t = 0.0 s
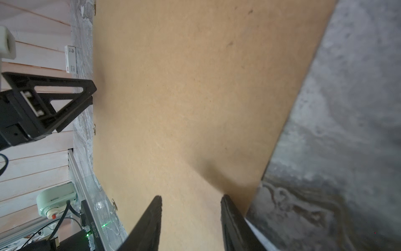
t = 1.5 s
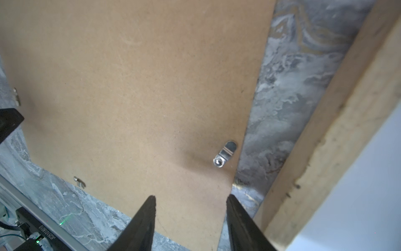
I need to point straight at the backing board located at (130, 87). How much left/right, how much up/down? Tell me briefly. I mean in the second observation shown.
Move 4.9 cm left and 6.0 cm up.
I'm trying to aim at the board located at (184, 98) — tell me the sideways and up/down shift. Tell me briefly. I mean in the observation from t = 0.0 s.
Adjust 0.4 cm left and 5.5 cm up.
